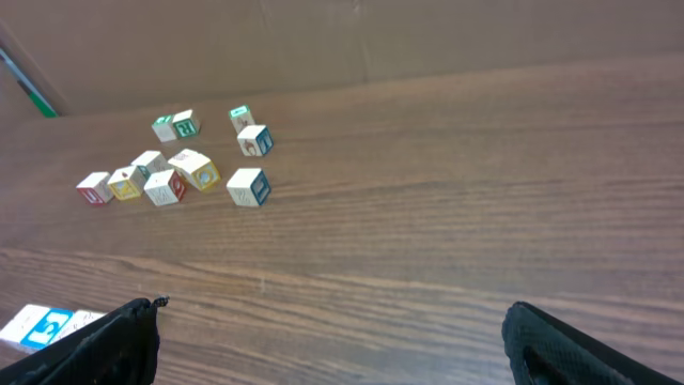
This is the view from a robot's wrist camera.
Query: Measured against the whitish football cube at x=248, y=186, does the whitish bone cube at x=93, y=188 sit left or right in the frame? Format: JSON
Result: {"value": "left"}
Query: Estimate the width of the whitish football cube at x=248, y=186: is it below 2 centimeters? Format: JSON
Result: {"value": false}
